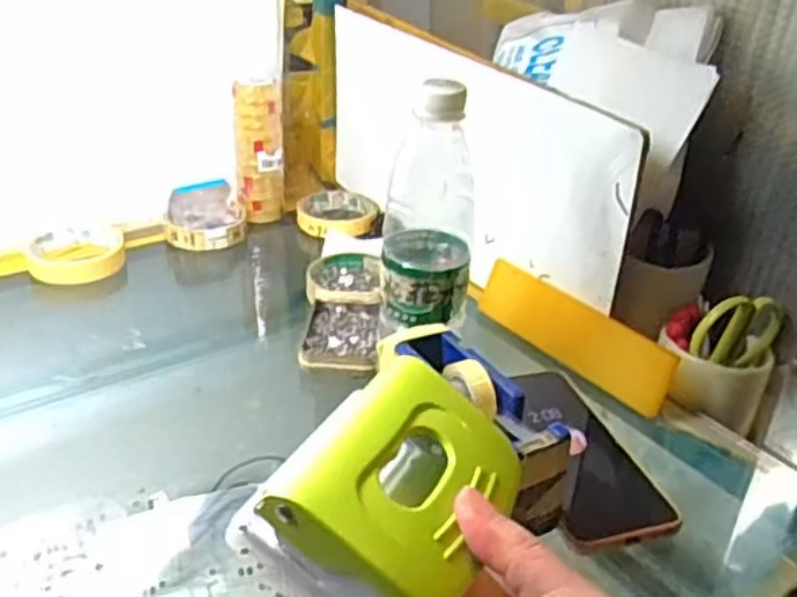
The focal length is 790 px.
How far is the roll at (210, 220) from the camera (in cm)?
79.9
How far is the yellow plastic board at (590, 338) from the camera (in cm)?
63.1
